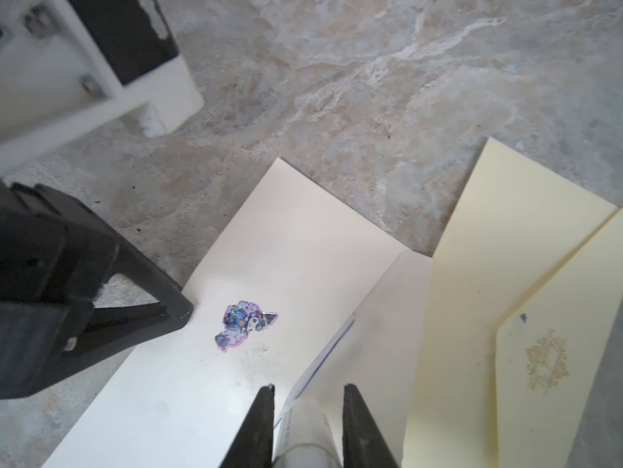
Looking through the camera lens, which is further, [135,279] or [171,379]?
[171,379]

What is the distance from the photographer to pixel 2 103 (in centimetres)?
8.1

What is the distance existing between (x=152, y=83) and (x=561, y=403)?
259 millimetres

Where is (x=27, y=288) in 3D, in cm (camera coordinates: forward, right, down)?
(6.3, -7.3, 1.3)

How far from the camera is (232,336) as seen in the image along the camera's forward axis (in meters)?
0.162

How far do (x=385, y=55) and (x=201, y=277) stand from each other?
211mm

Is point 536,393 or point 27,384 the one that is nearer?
point 27,384

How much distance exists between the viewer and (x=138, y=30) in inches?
3.82

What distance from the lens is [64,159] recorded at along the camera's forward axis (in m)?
0.198

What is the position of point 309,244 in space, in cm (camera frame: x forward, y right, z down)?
(17.8, -0.2, 0.8)

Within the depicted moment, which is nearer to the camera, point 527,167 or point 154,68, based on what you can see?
point 154,68

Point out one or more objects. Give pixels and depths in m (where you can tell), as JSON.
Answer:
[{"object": "white tube", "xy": [301, 439]}, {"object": "letter", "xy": [266, 243], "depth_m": 0.178}]

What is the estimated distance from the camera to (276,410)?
150mm

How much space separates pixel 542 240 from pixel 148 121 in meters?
0.234

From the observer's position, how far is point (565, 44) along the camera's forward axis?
8.58 inches

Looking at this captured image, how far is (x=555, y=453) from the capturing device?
0.145 m

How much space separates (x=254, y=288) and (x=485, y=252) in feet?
0.500

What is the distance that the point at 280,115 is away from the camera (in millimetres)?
205
